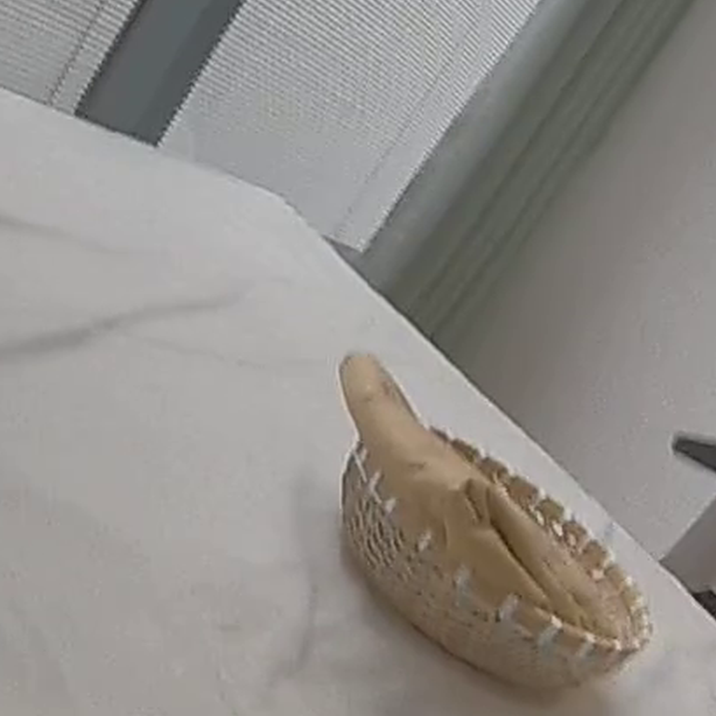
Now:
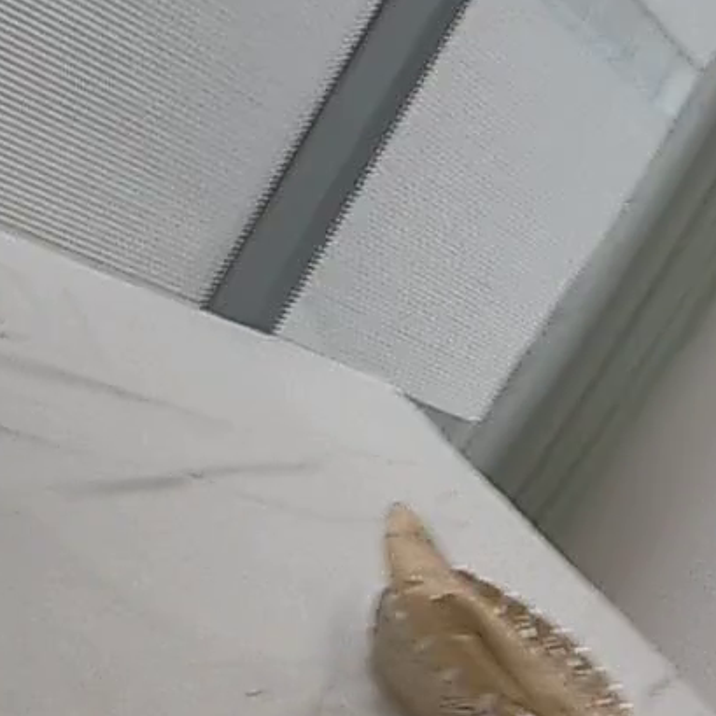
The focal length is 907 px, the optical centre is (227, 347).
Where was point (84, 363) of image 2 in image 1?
out of view
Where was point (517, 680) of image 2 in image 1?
[539, 577]
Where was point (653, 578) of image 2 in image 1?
[554, 392]
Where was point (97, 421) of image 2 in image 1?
out of view
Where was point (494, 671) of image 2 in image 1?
[516, 569]
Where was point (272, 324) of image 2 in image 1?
[156, 136]
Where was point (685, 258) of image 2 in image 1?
[595, 71]
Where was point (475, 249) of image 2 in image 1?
[377, 53]
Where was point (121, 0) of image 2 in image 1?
out of view
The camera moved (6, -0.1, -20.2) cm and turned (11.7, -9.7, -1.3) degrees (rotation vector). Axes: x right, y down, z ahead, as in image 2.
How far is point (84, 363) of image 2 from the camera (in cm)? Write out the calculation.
In image 1: out of view, so can't triangulate
Estimated depth ≈ 108.6 cm
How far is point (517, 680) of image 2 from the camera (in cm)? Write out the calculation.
In image 1: (539, 577)
Lens distortion: too large to triangulate
Estimated depth ≈ 69.9 cm
